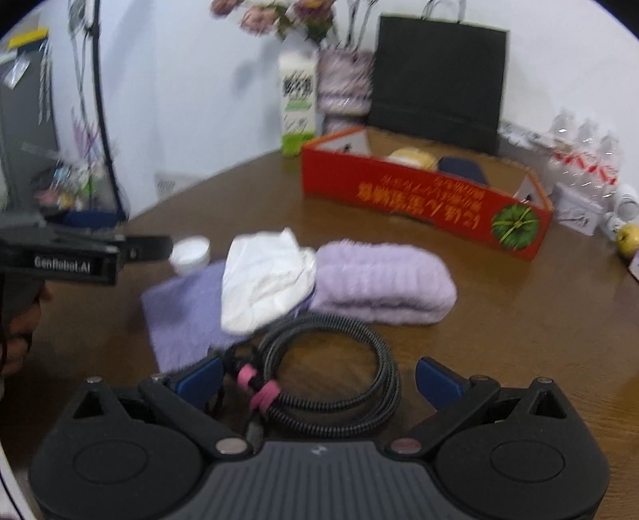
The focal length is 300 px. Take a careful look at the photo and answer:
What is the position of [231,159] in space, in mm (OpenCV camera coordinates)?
(-291, -425, 884)

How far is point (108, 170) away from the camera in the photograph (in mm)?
617

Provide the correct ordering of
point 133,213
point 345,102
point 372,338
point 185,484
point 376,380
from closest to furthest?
point 185,484
point 376,380
point 372,338
point 345,102
point 133,213

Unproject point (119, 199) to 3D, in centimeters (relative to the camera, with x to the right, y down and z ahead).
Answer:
(-57.2, -25.5, 68.0)

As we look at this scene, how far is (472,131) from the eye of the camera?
431 millimetres

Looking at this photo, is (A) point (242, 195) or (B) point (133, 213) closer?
(A) point (242, 195)

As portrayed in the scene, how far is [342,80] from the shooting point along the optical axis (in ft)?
1.573

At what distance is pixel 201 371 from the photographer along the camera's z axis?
0.343ft

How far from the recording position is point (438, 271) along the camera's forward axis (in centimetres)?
19.6

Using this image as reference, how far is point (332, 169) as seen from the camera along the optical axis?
362mm

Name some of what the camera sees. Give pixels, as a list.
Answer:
- coiled black cable [340,372]

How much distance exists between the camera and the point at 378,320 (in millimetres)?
206

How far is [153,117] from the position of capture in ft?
3.031

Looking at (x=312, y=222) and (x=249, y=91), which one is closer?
(x=312, y=222)

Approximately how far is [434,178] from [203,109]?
2.833 feet

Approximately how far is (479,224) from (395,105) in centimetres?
32.9

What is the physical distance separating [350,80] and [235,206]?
0.356 meters

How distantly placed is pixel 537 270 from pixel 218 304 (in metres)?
0.345
